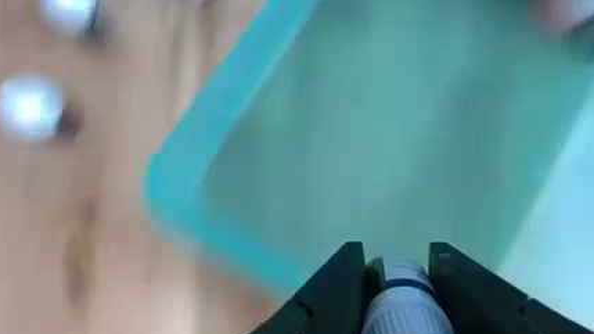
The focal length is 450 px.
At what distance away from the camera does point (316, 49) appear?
24.1 cm

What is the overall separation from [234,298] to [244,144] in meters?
0.08

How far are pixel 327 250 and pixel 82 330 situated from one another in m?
0.12

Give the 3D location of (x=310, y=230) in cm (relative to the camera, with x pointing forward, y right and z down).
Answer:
(23.4, 0.8, 3.3)

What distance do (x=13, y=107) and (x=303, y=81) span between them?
124mm

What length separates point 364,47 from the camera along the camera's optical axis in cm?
24.4

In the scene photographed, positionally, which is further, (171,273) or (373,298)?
(171,273)

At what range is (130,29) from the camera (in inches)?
9.07

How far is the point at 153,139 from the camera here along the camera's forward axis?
0.23 metres

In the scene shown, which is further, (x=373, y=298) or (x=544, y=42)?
(x=544, y=42)

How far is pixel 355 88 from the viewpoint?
0.793ft

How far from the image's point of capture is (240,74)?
235mm

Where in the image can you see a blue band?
(407, 282)

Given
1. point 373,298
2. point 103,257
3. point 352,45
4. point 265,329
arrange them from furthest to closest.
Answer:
point 352,45 → point 103,257 → point 373,298 → point 265,329

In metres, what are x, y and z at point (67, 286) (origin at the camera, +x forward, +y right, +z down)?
(0.220, -0.105, 0.055)

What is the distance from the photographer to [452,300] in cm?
7.9

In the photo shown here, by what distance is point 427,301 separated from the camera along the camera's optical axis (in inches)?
3.17

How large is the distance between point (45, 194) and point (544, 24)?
28.4 cm
